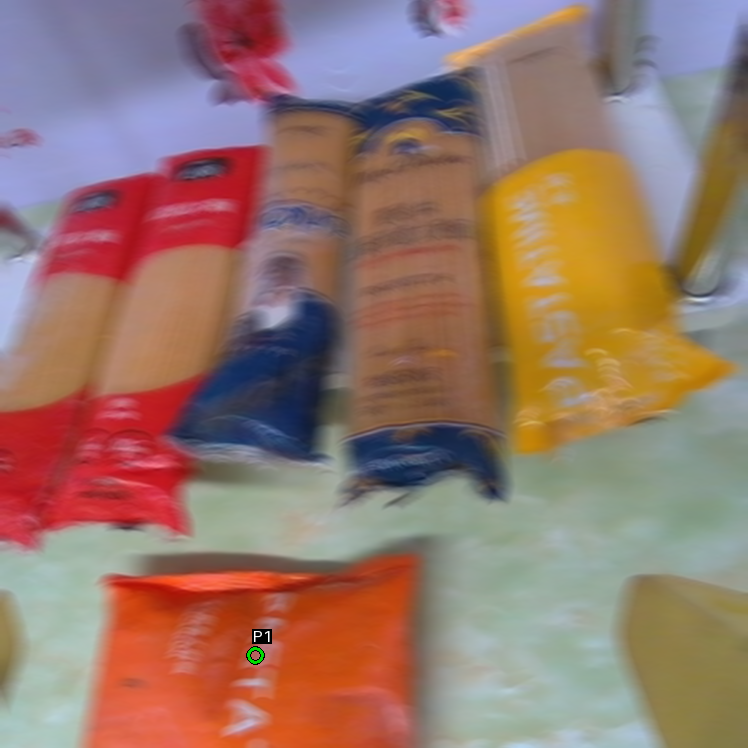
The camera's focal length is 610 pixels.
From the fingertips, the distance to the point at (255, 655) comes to 22.5 cm.
